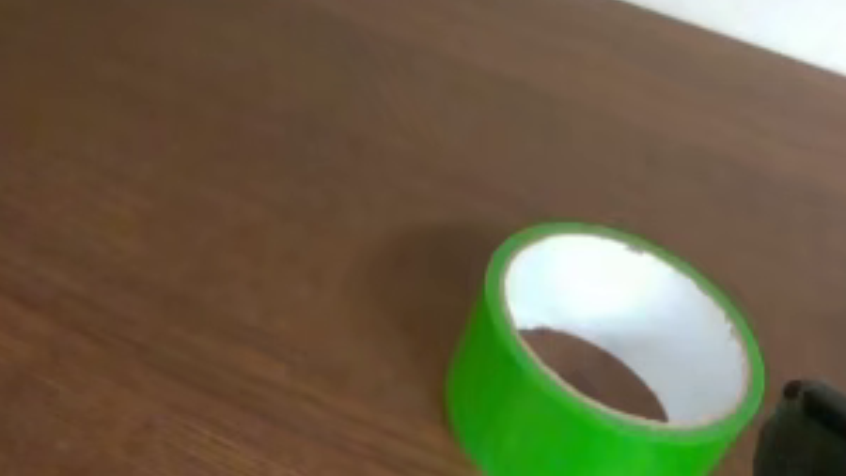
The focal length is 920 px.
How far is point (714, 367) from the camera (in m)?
0.298
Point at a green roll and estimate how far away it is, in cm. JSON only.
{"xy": [596, 466], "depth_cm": 26.2}
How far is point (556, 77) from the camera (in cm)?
50.9
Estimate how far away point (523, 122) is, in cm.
46.3
